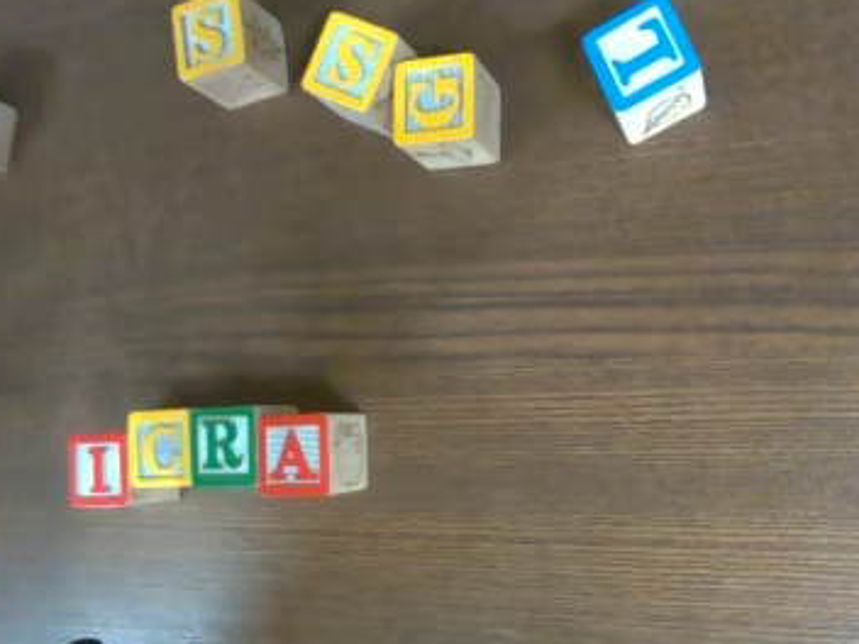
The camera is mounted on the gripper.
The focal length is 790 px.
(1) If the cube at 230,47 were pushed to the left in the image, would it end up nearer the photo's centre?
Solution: no
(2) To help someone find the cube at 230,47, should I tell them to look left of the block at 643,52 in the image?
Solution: yes
